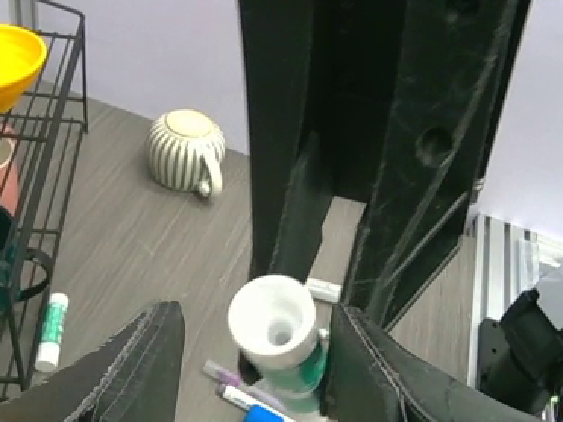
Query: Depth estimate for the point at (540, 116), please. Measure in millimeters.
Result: I'd estimate 771 millimeters.
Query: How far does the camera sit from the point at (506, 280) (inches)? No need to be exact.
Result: Around 31 inches.
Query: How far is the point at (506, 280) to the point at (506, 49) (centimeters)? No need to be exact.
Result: 69 centimeters or so.
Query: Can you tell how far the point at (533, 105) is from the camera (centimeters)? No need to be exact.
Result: Roughly 77 centimeters from the viewpoint.
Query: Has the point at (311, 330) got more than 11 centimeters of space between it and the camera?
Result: Yep.
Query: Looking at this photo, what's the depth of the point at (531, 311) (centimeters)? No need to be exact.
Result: Maybe 56 centimeters.
